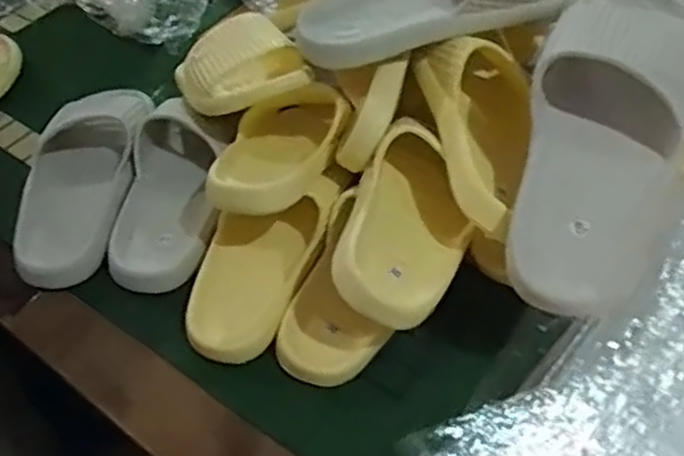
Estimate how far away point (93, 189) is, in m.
0.658
